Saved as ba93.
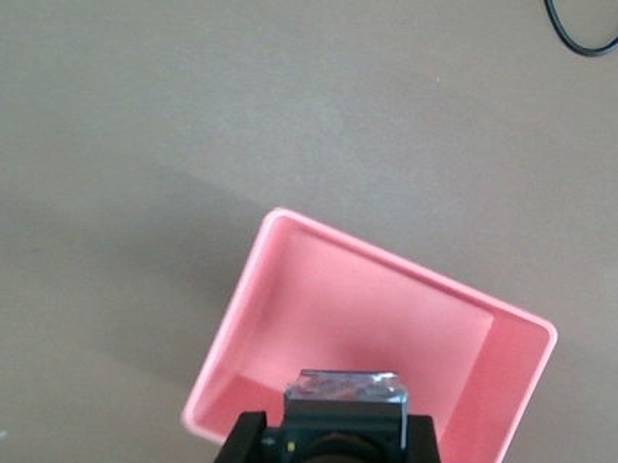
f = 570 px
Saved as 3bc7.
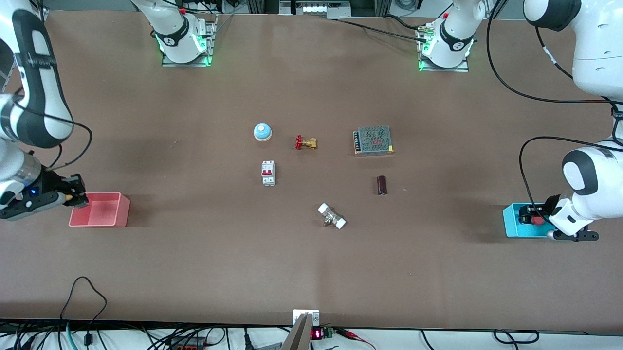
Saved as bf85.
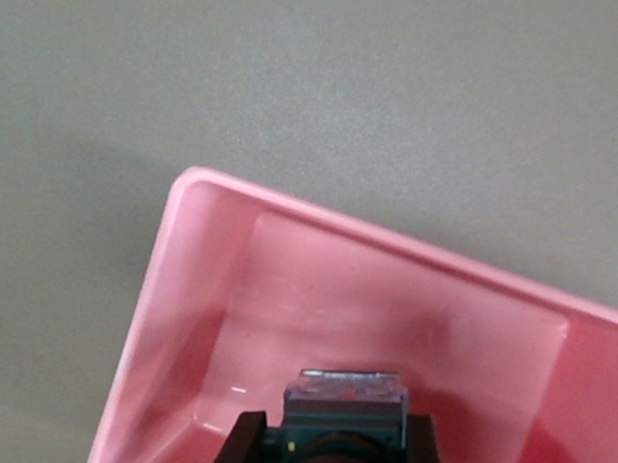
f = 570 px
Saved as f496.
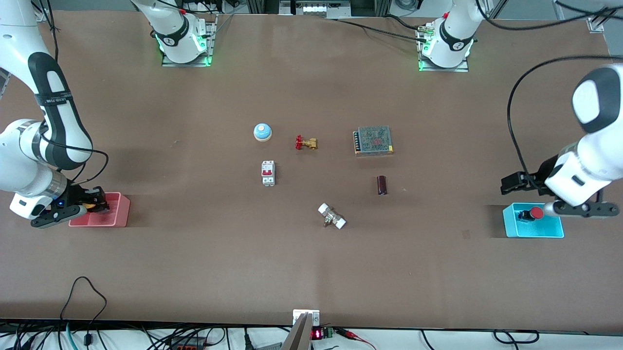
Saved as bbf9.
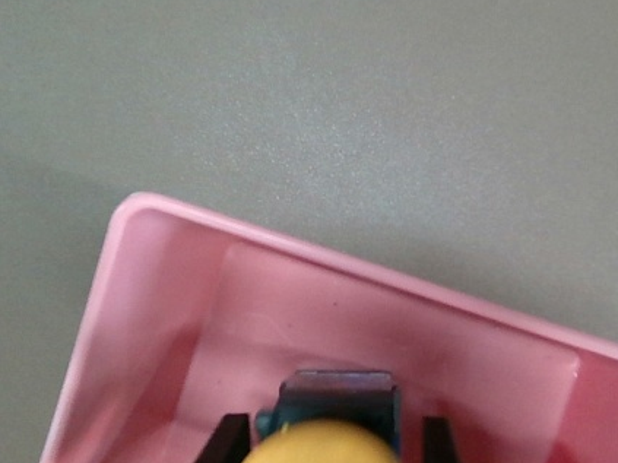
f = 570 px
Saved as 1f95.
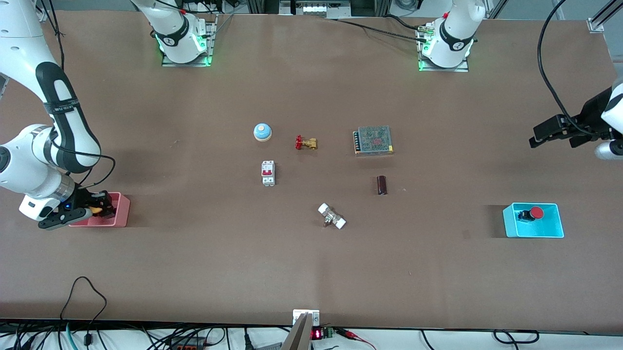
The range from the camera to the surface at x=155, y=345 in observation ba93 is 330 mm.
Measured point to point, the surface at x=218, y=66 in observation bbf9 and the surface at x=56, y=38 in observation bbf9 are 57 mm apart.
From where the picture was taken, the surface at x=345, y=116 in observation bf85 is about 214 mm away.
